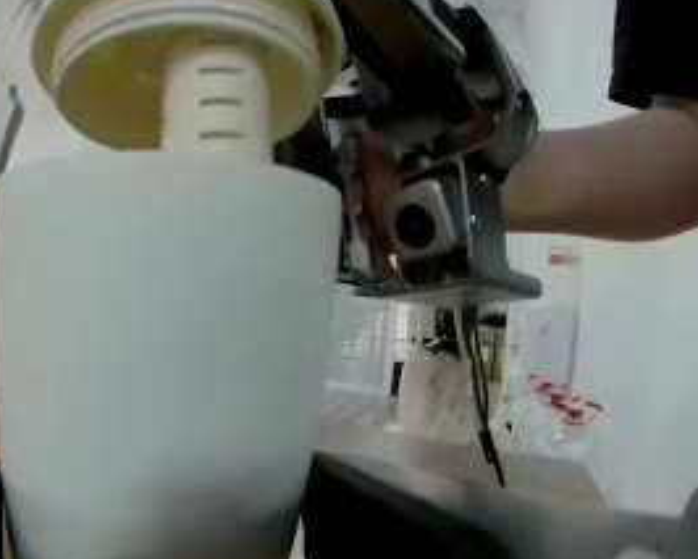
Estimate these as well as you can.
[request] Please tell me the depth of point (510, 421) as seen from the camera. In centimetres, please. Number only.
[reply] 211.8
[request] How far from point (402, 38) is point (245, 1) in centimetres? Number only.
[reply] 6.5
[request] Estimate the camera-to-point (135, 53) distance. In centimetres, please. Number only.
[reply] 6.6
